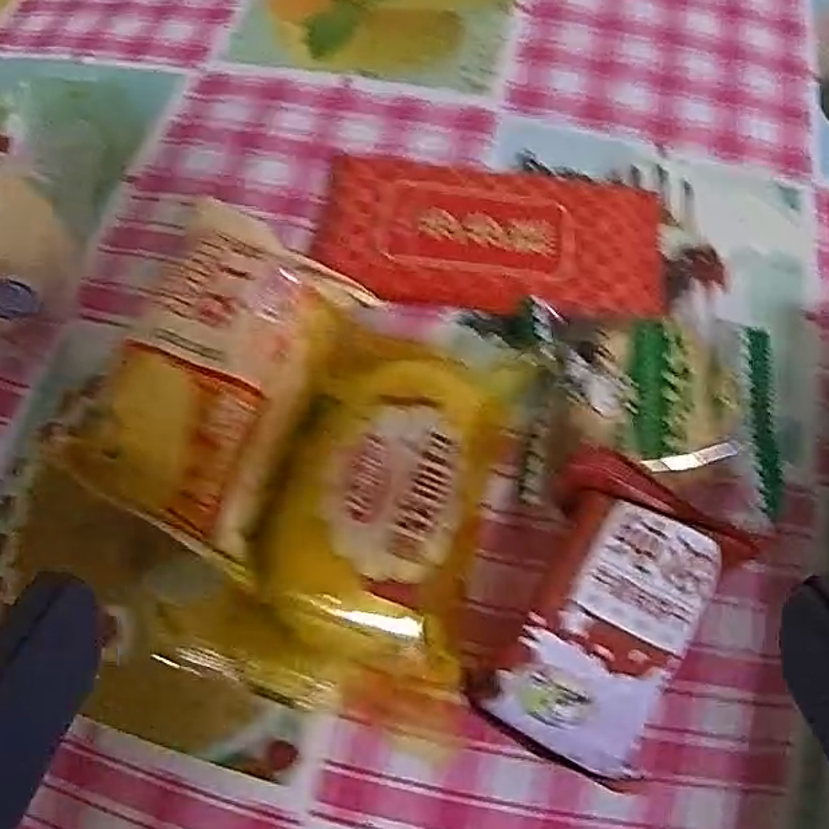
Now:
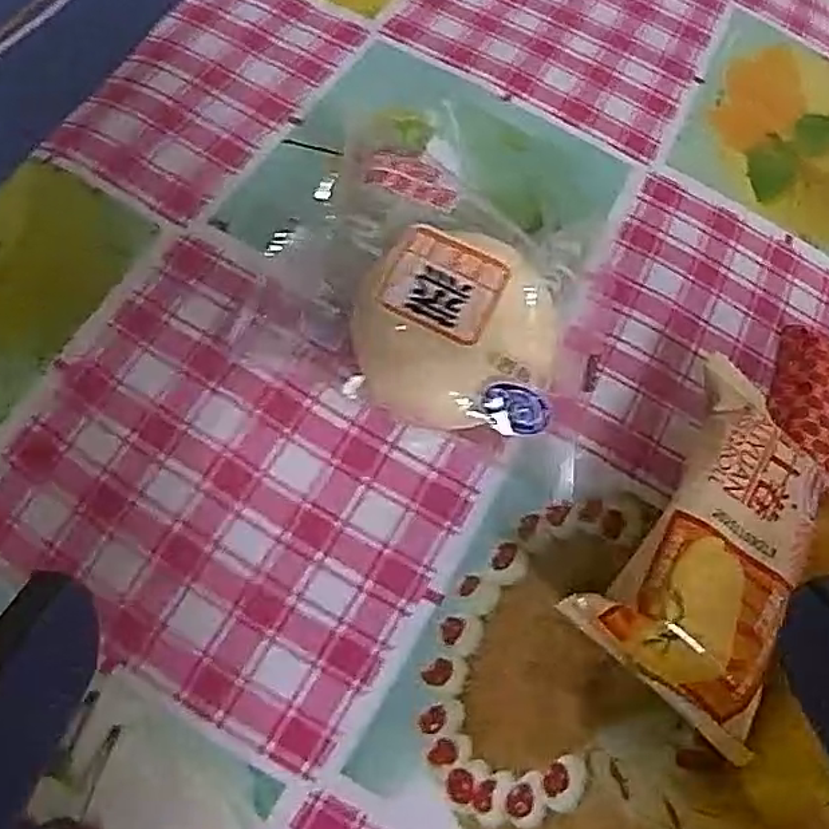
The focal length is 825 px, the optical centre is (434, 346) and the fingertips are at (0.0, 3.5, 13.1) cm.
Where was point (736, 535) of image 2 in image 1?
[181, 348]
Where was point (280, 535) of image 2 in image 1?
out of view
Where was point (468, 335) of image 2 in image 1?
out of view
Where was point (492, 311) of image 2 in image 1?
out of view
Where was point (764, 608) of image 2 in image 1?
[214, 412]
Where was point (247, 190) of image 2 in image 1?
out of view
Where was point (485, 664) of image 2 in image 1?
[33, 532]
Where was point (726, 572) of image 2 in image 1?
[170, 385]
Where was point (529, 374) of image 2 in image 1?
[14, 268]
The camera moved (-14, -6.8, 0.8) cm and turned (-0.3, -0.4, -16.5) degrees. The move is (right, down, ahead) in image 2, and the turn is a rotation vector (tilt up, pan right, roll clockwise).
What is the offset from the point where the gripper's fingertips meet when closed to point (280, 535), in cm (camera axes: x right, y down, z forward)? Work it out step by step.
In image 1: out of view, so can't triangulate
Depth by eye ≈ 22.0 cm
Right of the camera ≈ -4.2 cm
Down from the camera ≈ 5.2 cm
Offset = (right, down, depth) − fingertips = (-4.2, 5.2, 22.0) − (0.0, 3.5, 13.1) = (-4.2, 1.7, 8.9) cm
Between the fingers? no
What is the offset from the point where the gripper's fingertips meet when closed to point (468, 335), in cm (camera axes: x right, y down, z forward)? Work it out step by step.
In image 1: out of view, so can't triangulate
Depth by eye ≈ 21.5 cm
Right of the camera = (x − centre x) × depth / focal length = (468 − 434) × 21.5 / 825 = 0.9 cm
Down from the camera = (y − centre y) × depth / focal length = (335 − 346) × 21.5 / 825 = -0.3 cm
Offset = (right, down, depth) − fingertips = (0.9, -0.3, 21.5) − (0.0, 3.5, 13.1) = (0.9, -3.8, 8.4) cm
Between the fingers? no
